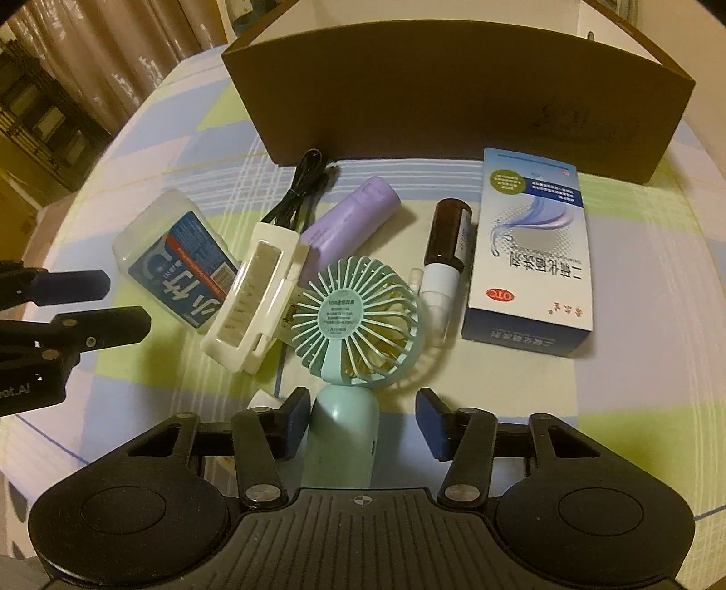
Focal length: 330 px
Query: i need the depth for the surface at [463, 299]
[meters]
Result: The distance between the lens and the surface at [463, 299] is 0.192m.
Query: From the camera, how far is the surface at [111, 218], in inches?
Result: The surface at [111, 218] lies at roughly 11.7in from the camera.
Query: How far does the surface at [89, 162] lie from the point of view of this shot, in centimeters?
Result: Relative to the camera, the surface at [89, 162] sits at a depth of 144.5cm.
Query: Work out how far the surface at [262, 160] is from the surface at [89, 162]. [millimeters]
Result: The estimated distance from the surface at [89, 162] to the surface at [262, 160] is 2141mm.
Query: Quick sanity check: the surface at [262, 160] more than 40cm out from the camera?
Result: No
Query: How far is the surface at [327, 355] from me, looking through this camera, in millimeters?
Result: Looking through the camera, the surface at [327, 355] is about 152mm away.
